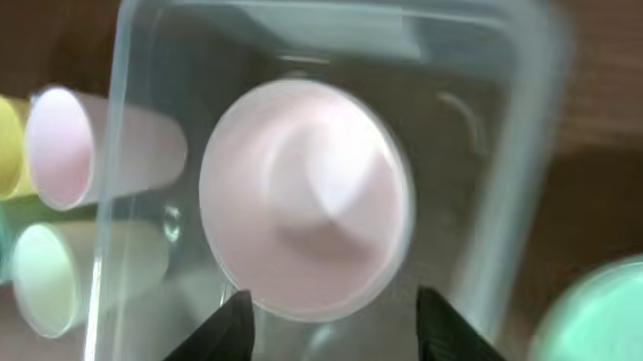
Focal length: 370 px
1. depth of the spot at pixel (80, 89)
35.0 centimetres
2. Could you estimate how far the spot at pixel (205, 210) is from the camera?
19.8 centimetres
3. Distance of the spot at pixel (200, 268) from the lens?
28.9 centimetres
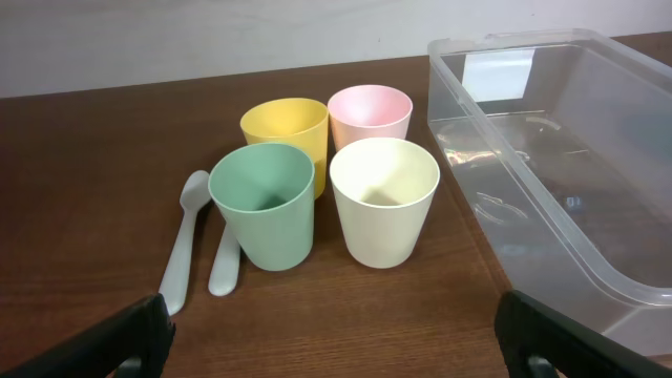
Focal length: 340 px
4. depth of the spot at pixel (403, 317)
24.5 centimetres
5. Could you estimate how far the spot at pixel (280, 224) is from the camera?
21.9 centimetres
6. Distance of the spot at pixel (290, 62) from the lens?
58.4 centimetres
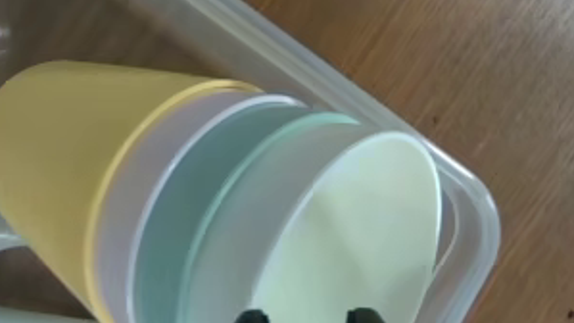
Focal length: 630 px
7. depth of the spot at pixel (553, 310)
27.6 centimetres
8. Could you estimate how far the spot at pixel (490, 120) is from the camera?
26.2 centimetres
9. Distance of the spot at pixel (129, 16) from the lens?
24.3 centimetres
